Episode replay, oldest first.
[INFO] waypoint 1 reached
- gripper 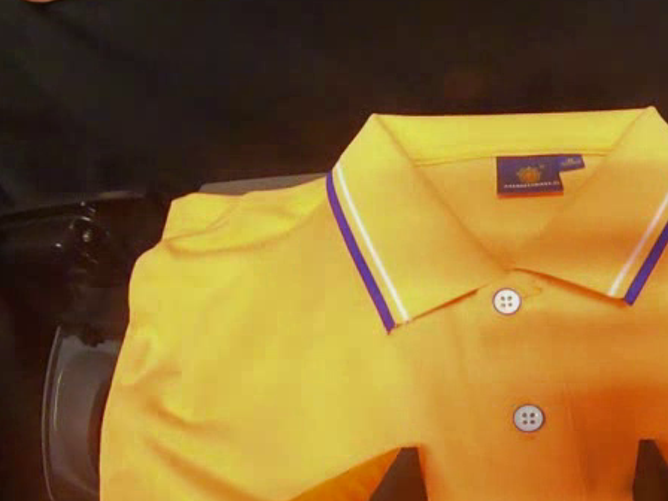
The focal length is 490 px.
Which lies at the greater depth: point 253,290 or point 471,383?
That's point 253,290.

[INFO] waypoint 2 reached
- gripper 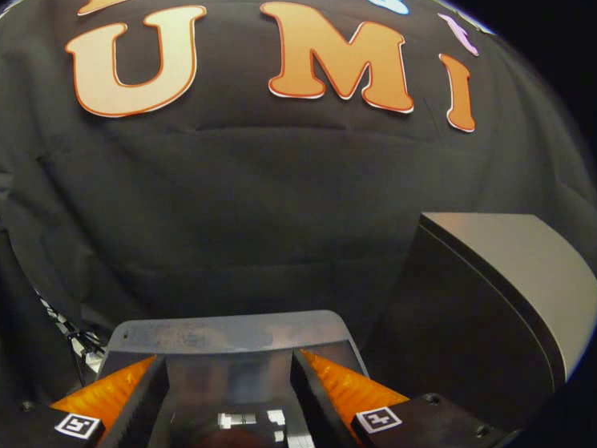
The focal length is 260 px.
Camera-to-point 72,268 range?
Around 526 millimetres.

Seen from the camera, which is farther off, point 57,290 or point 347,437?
I'd go with point 57,290.

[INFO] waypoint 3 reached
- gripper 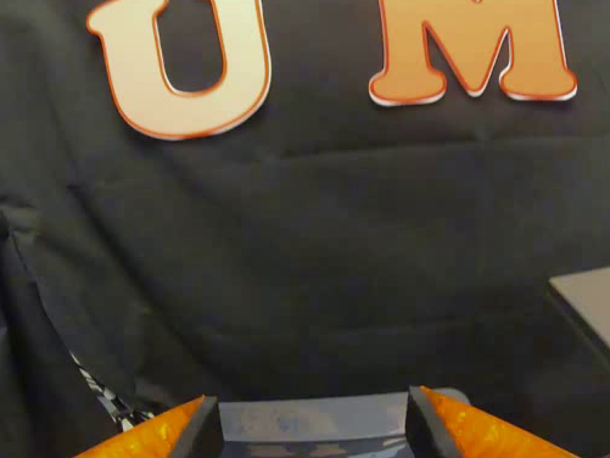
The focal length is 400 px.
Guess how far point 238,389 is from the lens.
About 860 millimetres from the camera.

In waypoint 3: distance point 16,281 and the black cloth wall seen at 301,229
I'd say 567 millimetres.

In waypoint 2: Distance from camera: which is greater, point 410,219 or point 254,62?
Looks like point 410,219.

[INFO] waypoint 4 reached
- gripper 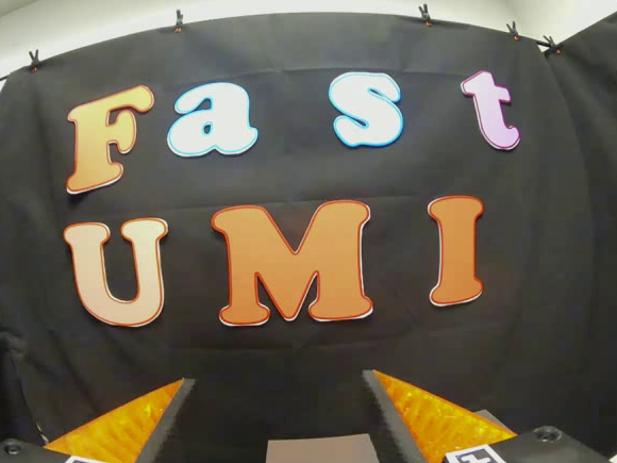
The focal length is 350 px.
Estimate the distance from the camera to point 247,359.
The depth is 793 millimetres.

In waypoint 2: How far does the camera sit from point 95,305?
The depth is 610 millimetres.

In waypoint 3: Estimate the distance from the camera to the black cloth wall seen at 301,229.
Its depth is about 675 millimetres.

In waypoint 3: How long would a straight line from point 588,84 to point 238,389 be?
I'd say 1033 millimetres.

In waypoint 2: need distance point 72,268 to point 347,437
About 802 millimetres, straight-line.

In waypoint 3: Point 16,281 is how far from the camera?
620 millimetres or so.

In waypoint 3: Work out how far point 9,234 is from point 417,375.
My estimate is 908 millimetres.

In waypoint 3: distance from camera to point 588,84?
Its depth is about 524 millimetres.

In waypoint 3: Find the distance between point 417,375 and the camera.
Roughly 803 millimetres.

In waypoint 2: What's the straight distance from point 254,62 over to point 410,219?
599 millimetres

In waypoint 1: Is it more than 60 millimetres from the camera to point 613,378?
yes

